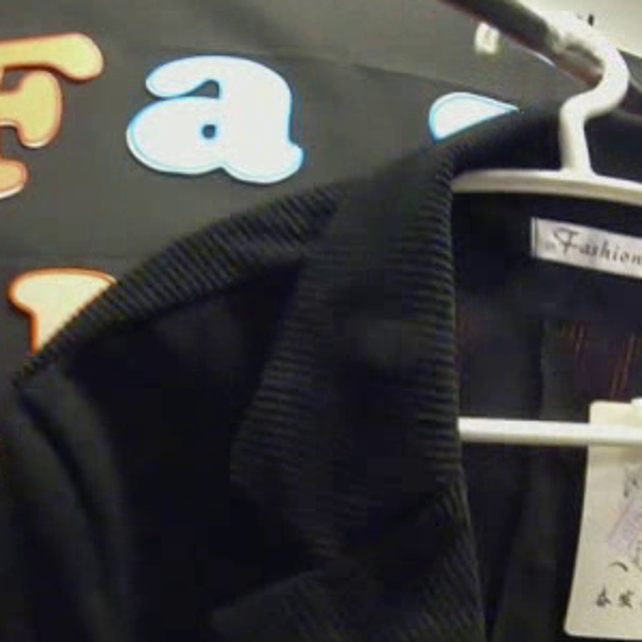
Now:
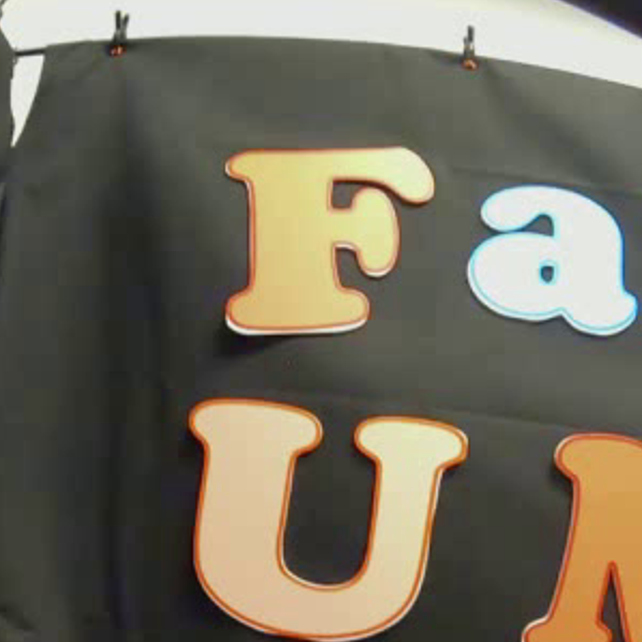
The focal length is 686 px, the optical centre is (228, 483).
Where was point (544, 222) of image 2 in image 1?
[210, 86]
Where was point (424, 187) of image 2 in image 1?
[91, 66]
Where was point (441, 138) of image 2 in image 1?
[119, 23]
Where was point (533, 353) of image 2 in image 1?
[194, 204]
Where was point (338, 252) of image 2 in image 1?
[0, 129]
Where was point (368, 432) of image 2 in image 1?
[22, 287]
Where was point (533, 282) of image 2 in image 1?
[194, 140]
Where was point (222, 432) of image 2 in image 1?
out of view
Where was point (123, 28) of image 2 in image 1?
out of view
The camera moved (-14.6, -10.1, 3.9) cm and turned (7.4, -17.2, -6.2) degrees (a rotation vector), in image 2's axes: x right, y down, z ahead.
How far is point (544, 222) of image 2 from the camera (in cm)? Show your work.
Match in image 1: (210, 86)
Lens distortion: too large to triangulate
Depth: about 81.3 cm
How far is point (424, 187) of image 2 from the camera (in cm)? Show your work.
Match in image 1: (91, 66)
Lens distortion: too large to triangulate
Depth: about 84.9 cm
